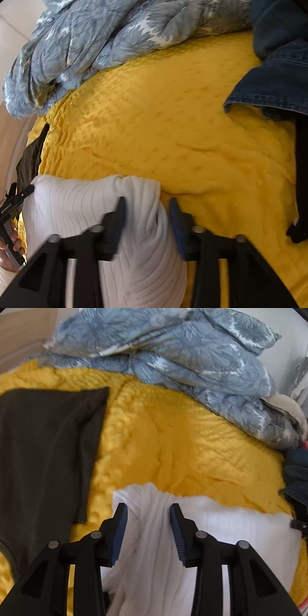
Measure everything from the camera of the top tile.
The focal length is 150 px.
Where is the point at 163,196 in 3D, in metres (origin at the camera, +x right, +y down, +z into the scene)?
(0.010, 0.044, 0.149)

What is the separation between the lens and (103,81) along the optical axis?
34.8 cm

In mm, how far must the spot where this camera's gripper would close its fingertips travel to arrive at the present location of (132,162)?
71

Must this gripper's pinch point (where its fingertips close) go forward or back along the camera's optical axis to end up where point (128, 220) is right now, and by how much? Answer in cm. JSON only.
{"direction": "back", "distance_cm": 3.0}

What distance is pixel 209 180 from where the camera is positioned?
12.9 centimetres

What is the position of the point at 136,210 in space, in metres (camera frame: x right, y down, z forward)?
(-0.013, 0.042, 0.102)

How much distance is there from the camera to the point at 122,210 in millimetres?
96

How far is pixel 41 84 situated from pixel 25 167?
32.1 cm

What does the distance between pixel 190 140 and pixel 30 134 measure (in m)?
0.92

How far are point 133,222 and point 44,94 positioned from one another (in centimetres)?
55.4

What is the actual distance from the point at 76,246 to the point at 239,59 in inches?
11.26

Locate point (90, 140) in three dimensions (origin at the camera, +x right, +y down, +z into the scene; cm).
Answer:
(-12.0, -2.7, 25.6)

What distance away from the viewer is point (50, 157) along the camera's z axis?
322 mm

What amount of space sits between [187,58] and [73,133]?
0.29 metres

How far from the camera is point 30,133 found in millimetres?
643

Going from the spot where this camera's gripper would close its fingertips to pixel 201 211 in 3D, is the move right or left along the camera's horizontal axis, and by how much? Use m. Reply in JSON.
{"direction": "right", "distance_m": 0.050}

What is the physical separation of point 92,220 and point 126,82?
0.871 feet

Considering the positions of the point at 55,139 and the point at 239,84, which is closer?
the point at 239,84

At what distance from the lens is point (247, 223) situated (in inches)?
3.75

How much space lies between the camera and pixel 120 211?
0.308ft

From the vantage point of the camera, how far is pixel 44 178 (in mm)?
229

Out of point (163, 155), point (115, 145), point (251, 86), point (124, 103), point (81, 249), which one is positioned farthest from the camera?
point (124, 103)

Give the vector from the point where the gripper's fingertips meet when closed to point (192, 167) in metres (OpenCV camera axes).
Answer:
(0.044, -0.032, 0.017)

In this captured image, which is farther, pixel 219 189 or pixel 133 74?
pixel 133 74

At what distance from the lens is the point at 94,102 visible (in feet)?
1.06

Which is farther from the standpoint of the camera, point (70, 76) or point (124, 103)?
point (70, 76)

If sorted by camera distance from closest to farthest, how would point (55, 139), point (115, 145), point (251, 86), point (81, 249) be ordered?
point (81, 249) < point (251, 86) < point (115, 145) < point (55, 139)
